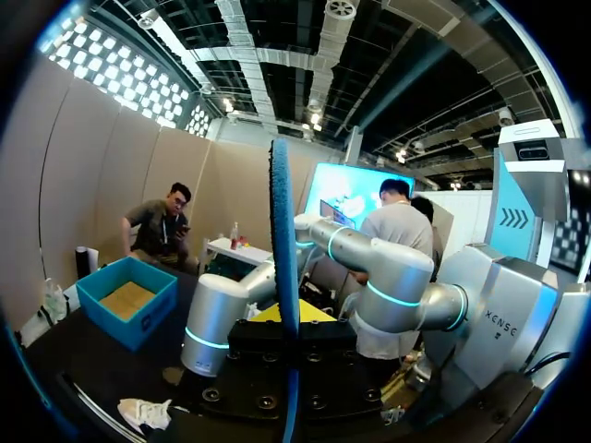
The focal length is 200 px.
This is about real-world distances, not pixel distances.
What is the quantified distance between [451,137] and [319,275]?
5.29 metres

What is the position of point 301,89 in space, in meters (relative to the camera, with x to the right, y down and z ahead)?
(0.203, -3.702, 4.394)

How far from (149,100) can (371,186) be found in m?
5.51

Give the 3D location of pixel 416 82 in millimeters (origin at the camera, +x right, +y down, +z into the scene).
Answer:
(2282, -2681, 2364)

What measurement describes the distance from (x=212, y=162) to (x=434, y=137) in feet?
18.80

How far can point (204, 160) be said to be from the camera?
2.43 meters

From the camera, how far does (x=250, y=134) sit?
6951 mm

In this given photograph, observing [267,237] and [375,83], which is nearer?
[267,237]

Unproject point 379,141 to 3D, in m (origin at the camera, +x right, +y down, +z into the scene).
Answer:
(2.945, -2.916, 5.872)

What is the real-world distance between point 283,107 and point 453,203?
5799 millimetres

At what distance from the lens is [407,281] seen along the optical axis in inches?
11.74

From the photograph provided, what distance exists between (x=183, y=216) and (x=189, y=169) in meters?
1.03

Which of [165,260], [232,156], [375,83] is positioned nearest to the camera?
[165,260]

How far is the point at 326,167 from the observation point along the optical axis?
1.99 metres

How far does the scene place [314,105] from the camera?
4677mm

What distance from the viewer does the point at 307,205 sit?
214.7cm

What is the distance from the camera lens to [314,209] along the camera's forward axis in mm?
2076

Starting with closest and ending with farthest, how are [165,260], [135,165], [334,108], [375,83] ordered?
[165,260] < [135,165] < [375,83] < [334,108]

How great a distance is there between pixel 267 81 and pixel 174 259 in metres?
4.82

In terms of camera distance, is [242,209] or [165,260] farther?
[242,209]

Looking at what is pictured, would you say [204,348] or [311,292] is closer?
[204,348]

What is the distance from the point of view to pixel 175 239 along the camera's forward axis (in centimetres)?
155.2

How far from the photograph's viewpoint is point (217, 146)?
2423 mm
